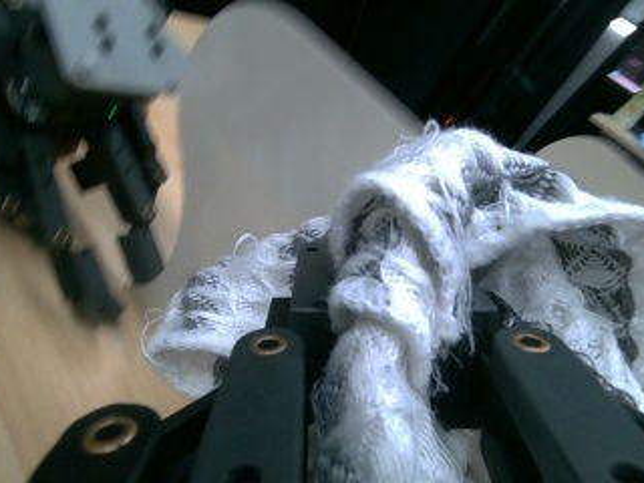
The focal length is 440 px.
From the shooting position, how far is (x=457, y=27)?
154.3cm

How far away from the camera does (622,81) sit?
1.652 meters

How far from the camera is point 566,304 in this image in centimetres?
8.8

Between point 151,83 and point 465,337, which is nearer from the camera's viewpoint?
point 465,337

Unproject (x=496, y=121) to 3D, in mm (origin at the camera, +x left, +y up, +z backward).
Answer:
(-707, 486, -1749)

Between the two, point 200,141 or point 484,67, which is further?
point 484,67

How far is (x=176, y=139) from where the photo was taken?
0.359m

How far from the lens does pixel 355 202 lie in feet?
0.264

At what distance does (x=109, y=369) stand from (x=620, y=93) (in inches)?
79.81

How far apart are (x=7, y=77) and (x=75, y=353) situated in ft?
0.393

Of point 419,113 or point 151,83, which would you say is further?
point 419,113

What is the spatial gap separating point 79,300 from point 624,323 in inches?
8.07

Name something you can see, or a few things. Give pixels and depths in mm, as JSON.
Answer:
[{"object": "cloth", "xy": [471, 250], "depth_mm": 83}]

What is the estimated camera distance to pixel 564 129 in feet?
6.011

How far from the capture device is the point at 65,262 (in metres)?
0.195

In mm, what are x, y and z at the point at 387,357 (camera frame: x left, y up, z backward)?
(-10, -18, -67)

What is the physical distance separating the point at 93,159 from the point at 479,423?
218 mm

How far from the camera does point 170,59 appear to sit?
17.5 cm
